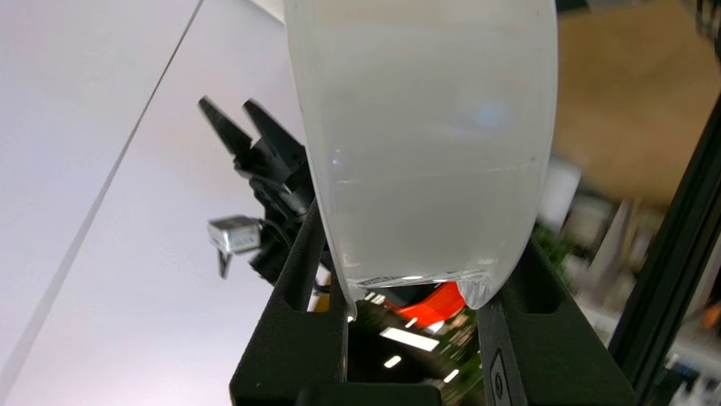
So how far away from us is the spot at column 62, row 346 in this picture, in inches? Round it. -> 25
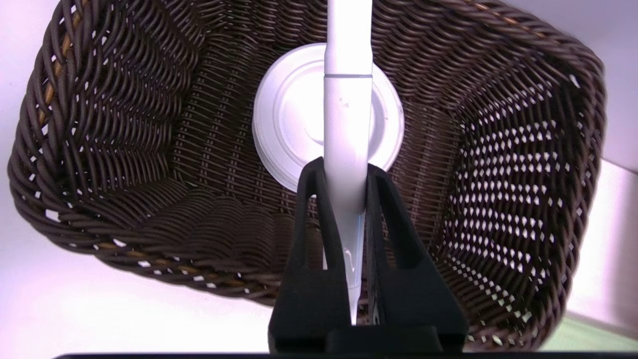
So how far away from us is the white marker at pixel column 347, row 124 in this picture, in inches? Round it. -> 4
